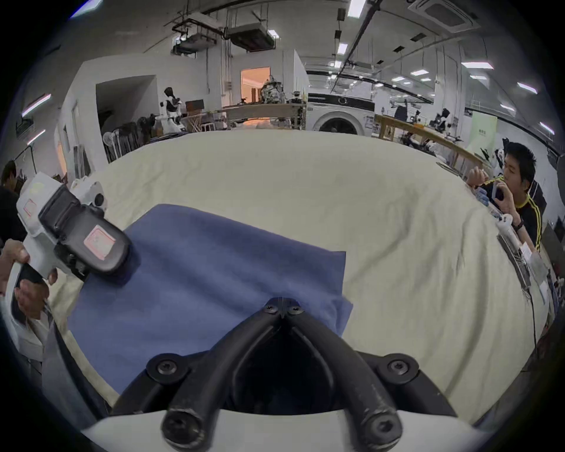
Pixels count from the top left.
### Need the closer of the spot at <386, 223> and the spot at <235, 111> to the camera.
the spot at <386, 223>

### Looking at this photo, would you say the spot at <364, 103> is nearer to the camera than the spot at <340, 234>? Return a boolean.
false

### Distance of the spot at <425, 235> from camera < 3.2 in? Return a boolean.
false

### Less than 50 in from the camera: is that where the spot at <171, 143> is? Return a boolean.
true

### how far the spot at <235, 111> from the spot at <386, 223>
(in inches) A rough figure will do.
68 in

